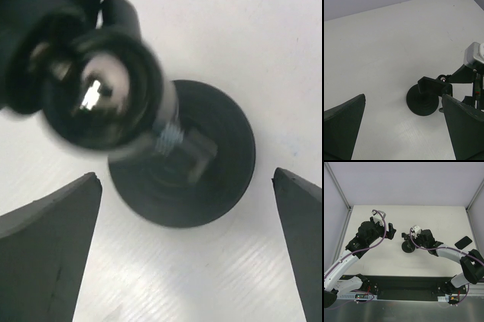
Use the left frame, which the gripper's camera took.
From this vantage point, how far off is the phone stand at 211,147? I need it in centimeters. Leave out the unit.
21.9
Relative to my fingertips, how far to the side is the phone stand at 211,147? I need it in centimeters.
right: 1.8
